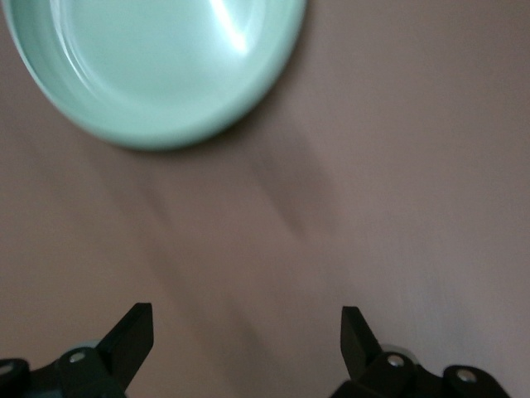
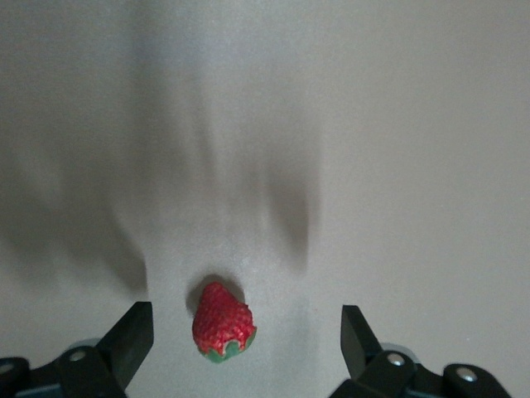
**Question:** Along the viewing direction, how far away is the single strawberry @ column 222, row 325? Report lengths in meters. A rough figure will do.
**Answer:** 0.15

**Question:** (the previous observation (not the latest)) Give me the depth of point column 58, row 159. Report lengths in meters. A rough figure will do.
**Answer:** 0.25

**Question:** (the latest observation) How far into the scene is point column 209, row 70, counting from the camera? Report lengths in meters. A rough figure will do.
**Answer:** 0.14

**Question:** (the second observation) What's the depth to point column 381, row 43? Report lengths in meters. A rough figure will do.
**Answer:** 0.16

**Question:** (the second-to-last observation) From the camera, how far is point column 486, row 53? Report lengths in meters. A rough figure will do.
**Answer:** 0.19

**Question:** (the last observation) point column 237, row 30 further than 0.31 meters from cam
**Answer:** no

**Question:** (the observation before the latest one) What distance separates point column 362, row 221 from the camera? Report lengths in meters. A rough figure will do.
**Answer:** 0.22

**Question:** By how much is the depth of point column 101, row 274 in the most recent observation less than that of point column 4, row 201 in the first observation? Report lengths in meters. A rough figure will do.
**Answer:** 0.10

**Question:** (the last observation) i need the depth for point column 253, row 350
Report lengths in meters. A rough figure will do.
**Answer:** 0.19

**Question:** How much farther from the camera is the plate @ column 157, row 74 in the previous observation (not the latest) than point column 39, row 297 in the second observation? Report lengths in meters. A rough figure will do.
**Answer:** 0.07

